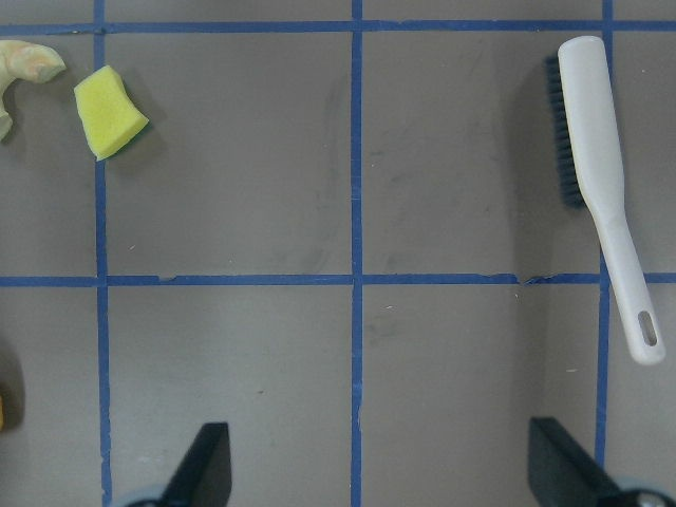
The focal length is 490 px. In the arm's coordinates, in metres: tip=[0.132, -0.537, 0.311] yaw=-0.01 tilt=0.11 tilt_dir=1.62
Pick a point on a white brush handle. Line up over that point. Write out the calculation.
White brush handle: pixel (641, 332)
Going straight down, the gripper lands at: (356, 319)
Gap right in the image: about 0.224 m
Gap up in the image: about -0.004 m
Image right, in the arm's axes = (cos(yaw), sin(yaw)) = (cos(-0.01), sin(-0.01)) = (1.000, -0.010)
Image up, in the arm's axes = (-sin(yaw), cos(yaw)) = (0.010, 1.000)
Move = gap right * image right + gap up * image up = 0.224 * (1.000, -0.010) + (-0.004) * (0.010, 1.000) = (0.224, -0.006) m
New position = tip + move = (0.132, -0.537) + (0.224, -0.006) = (0.356, -0.543) m
Length of the move = sqrt(0.224^2 + (-0.006)^2) = 0.224 m
Already lined up (within 0.02 m)? 0.224 >= 0.02, so no
